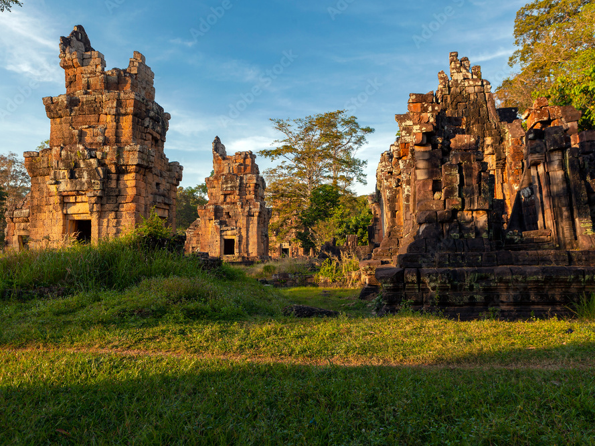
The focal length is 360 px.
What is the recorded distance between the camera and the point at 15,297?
6.19 m

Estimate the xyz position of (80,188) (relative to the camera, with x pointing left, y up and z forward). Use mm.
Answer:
(6457, 1015, 10699)

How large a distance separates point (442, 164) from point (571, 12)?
17925 mm

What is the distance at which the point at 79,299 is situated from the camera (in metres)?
5.80

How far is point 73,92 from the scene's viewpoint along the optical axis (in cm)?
1237

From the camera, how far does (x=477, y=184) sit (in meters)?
6.58

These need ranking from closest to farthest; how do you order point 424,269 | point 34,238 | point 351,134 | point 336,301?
point 424,269 → point 336,301 → point 34,238 → point 351,134

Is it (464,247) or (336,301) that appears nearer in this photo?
(464,247)

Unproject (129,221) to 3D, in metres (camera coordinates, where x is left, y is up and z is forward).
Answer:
(5.01, 0.04, 10.72)

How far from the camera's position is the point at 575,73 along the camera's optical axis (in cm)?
1289

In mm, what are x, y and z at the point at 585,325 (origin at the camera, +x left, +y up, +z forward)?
(-3884, -1379, 4838)

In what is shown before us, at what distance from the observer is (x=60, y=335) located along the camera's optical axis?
448 centimetres

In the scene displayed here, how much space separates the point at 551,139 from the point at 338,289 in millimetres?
6452

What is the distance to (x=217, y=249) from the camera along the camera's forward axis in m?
22.3

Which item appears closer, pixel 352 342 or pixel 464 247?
pixel 352 342

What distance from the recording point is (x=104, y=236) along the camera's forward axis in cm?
1049

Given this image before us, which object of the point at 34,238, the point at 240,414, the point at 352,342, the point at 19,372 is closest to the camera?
the point at 240,414

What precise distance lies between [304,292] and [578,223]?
6.63 metres

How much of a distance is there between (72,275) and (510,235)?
30.3 ft

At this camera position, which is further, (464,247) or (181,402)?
(464,247)

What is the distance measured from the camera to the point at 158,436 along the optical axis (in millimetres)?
2357

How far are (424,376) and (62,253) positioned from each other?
743cm

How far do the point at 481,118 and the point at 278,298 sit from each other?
1421cm
